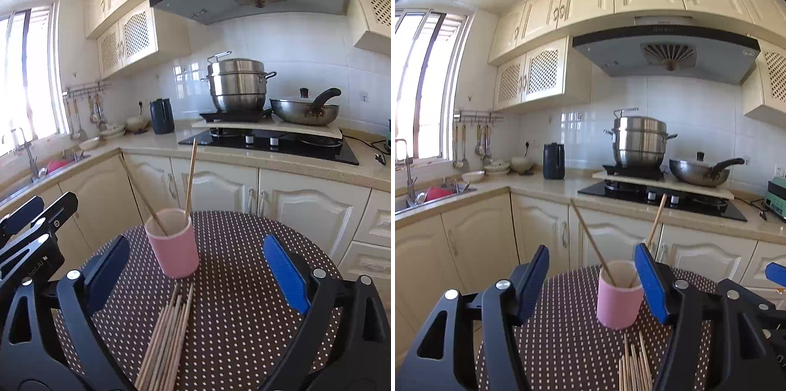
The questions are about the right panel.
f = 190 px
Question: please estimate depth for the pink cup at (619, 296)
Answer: ~10.0 inches

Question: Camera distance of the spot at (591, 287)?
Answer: ~15.4 inches

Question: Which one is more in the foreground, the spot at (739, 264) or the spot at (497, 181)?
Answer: The spot at (739, 264)

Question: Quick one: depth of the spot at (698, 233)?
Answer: ~22.9 inches

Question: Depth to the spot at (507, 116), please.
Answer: ~57.2 inches

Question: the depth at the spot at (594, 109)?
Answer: ~49.6 inches

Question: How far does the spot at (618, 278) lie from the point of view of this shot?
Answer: ~12.5 inches

